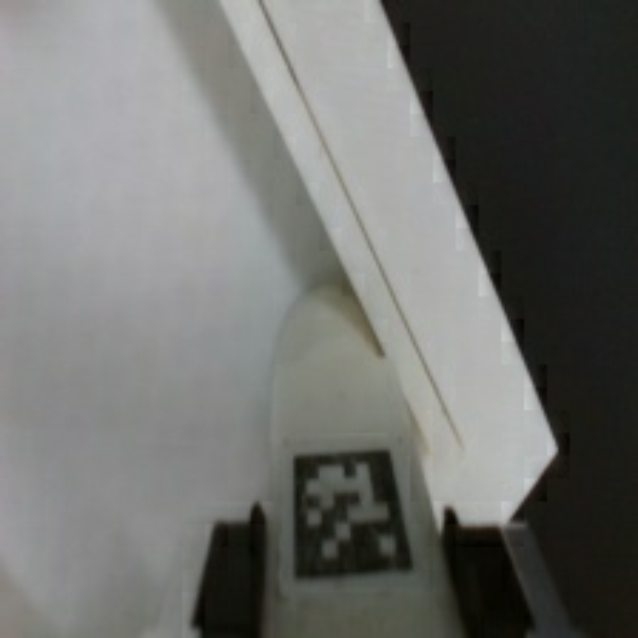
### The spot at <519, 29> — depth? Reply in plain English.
By my estimate, the spot at <519, 29> is 13.3 centimetres from the camera.

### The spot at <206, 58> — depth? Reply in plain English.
By my estimate, the spot at <206, 58> is 12.6 centimetres from the camera.

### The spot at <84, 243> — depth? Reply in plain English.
By my estimate, the spot at <84, 243> is 13.4 centimetres from the camera.

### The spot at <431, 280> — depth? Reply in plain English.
By my estimate, the spot at <431, 280> is 11.5 centimetres from the camera.

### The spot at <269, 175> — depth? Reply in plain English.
By my estimate, the spot at <269, 175> is 13.3 centimetres from the camera.

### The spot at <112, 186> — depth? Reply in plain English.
By my estimate, the spot at <112, 186> is 13.1 centimetres from the camera.

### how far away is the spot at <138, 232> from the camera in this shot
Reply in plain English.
The estimated depth of the spot at <138, 232> from the camera is 13.4 centimetres.

